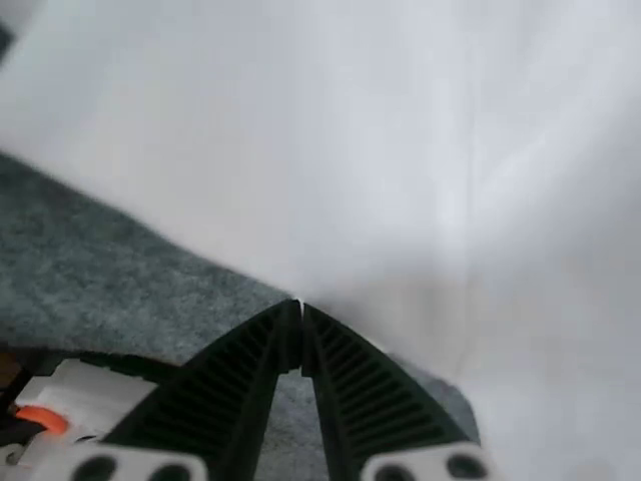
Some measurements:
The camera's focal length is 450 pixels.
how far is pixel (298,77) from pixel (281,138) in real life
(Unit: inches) 0.6
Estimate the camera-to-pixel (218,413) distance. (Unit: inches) 3.5
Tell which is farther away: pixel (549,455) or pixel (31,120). pixel (549,455)
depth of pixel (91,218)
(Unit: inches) 4.9
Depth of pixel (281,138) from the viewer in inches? 4.0
